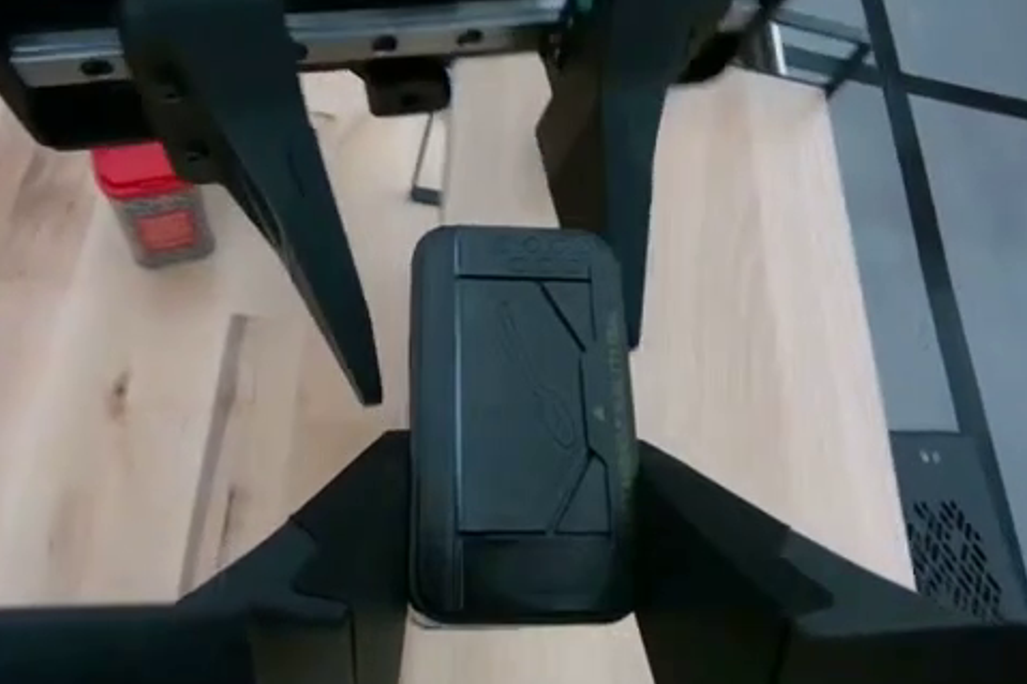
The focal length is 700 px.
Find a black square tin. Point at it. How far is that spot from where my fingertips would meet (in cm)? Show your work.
Where the fingertips would meet: at (521, 467), depth ≈ 10.9 cm
Black square tin: at (519, 421), depth ≈ 9.4 cm
Ahead = object depth − fingertip depth = 9.4 − 10.9 = -1.5 cm
Right of the fingertips ≈ -0.2 cm
Down from the fingertips ≈ -0.9 cm
Distance = √(ahead² + right² + down²) = √((-1.5)² + (-0.2)² + (-0.9)²) = 1.8 cm
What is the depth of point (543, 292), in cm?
10.2
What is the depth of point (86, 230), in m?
0.409
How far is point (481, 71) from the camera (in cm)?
32.1
